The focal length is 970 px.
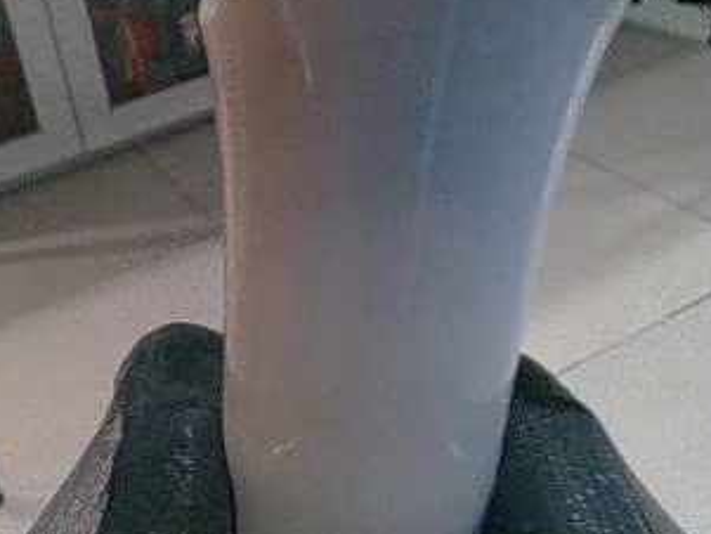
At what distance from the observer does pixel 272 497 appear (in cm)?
6.6

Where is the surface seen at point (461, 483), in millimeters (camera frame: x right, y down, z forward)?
(7, 15, 67)

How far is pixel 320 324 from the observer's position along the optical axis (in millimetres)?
59

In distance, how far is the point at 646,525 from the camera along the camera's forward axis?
0.066 meters

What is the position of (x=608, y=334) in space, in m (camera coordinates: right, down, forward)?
(0.262, 0.071, 1.047)

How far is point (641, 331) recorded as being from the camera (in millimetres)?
1045

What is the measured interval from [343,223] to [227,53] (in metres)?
0.012

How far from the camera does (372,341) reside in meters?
0.059

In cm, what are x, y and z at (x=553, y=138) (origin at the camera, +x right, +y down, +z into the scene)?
(1.2, -0.8, 6.0)

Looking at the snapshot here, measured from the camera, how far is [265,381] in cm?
6.3

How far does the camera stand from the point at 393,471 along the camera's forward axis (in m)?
0.064

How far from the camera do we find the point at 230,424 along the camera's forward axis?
0.068 metres

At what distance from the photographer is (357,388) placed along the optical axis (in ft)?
0.199
